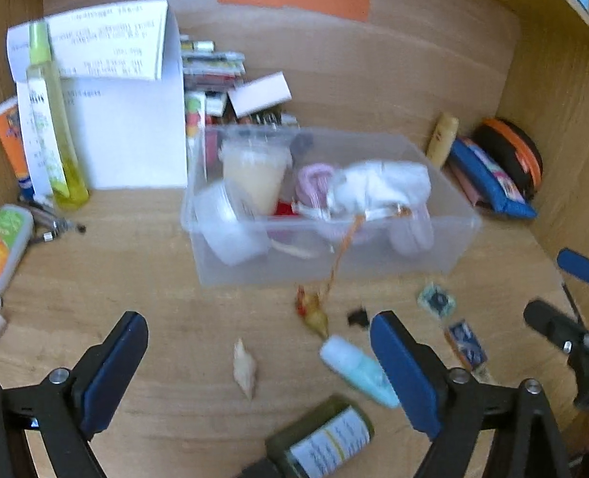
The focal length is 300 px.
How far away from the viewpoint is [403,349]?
8.4 centimetres

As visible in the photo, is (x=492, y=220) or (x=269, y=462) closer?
(x=269, y=462)

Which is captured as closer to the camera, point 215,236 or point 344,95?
point 215,236

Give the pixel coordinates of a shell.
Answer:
(244, 368)

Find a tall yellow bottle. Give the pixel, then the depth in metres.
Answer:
(51, 117), 0.191 metres

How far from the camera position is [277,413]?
0.169 m

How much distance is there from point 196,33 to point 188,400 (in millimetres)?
410

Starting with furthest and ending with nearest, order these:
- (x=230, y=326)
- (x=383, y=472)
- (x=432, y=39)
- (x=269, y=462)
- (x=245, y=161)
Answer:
(x=432, y=39) > (x=245, y=161) > (x=230, y=326) > (x=383, y=472) > (x=269, y=462)

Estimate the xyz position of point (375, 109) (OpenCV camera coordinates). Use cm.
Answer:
(13.6, -20.6, 43.1)

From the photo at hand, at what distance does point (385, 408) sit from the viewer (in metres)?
0.181

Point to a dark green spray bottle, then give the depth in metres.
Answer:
(308, 446), 0.123 metres

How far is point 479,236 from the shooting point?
14.00 inches

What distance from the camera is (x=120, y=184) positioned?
0.306m

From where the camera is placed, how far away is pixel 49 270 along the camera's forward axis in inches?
8.04

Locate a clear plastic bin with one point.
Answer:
(331, 259)

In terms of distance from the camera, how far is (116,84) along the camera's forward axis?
22.8cm

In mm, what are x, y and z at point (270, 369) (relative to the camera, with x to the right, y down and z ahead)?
(-15, 92, 192)

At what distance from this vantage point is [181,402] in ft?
0.529

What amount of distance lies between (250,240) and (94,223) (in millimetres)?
190

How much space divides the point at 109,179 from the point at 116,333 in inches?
11.43

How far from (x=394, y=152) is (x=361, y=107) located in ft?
0.405

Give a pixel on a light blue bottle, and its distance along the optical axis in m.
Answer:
[355, 370], 0.188 m
